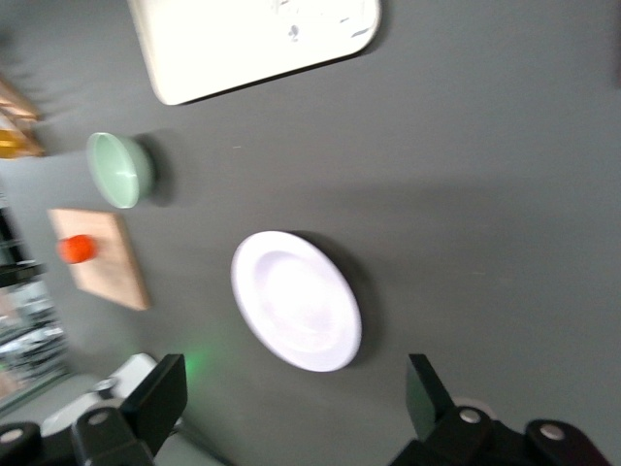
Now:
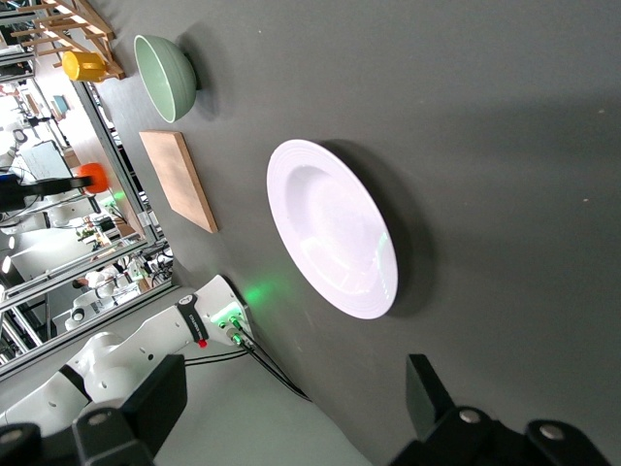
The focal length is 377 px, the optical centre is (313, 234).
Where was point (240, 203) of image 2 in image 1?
[186, 280]
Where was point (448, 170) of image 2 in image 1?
[394, 255]
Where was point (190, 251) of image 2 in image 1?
[95, 332]
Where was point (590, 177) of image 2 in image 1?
[480, 260]
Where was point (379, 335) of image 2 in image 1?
[332, 386]
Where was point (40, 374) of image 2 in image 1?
out of view
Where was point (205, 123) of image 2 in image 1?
[155, 208]
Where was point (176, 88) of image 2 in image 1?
[140, 180]
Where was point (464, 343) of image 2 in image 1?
[406, 378]
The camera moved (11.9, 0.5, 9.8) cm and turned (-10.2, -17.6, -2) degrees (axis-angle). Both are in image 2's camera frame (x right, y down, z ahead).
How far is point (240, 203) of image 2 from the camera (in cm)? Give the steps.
Match in image 1: (186, 280)
Lens distortion: small
Without the rotation = (186, 280) rotated by (10.2, 17.6, 2) degrees = (307, 209)
Shift in x = 307 − 240 = 67 px
Pixels from centre = 307 − 313 = -6 px
Depth = (focal length × move right − pixels from centre × move ahead) / shift = (377 × 11.9 − (-6) × 9.8) / 67 = (4486.3 − (-58.8)) / 67 = 4545.1 / 67 = 67.8 cm
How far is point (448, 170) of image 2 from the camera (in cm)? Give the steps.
Match in image 1: (394, 255)
Lens distortion: small
Without the rotation = (394, 255) rotated by (10.2, 17.6, 2) degrees = (530, 191)
Shift in x = 530 − 448 = 82 px
Pixels from centre = 530 − 313 = 217 px
Depth = (focal length × move right − pixels from centre × move ahead) / shift = (377 × 11.9 − 217 × 9.8) / 82 = (4486.3 − 2126.6) / 82 = 2359.7 / 82 = 28.8 cm
